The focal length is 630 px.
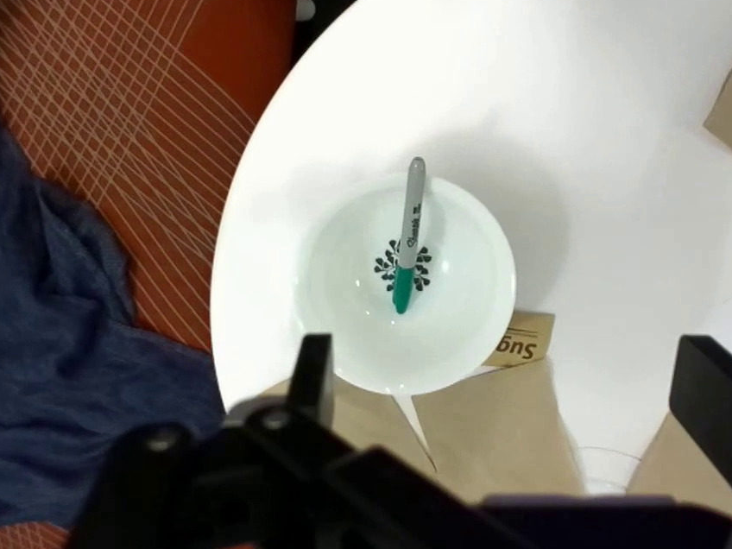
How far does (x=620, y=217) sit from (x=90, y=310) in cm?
57.7

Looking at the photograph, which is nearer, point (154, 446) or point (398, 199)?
point (154, 446)

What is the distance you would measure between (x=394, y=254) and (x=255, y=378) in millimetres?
147

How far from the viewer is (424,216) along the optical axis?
0.450 metres

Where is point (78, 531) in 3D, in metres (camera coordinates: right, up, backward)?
(-0.040, -0.036, -0.088)

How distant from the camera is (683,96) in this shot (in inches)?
17.14

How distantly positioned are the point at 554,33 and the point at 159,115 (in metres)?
0.465

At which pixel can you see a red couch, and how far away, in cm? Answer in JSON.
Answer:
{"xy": [93, 86], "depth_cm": 72.0}

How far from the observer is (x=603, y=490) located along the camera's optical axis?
505mm

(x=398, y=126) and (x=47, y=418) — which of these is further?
(x=47, y=418)

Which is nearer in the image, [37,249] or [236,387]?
[236,387]

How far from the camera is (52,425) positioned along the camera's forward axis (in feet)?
2.484

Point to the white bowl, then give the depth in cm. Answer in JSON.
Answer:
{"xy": [459, 327], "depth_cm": 44.7}

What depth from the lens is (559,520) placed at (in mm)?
91

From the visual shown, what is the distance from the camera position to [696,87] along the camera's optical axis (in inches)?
17.06

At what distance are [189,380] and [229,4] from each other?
43.4 centimetres

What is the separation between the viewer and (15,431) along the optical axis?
2.465ft

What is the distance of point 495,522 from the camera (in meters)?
0.081

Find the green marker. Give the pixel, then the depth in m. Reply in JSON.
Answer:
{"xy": [408, 241], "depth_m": 0.416}

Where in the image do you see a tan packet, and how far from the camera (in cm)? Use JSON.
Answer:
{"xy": [528, 336], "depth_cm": 47.4}

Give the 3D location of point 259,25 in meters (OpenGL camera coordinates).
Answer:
(-0.121, 0.283, -0.729)

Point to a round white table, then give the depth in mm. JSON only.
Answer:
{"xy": [627, 190], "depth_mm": 452}
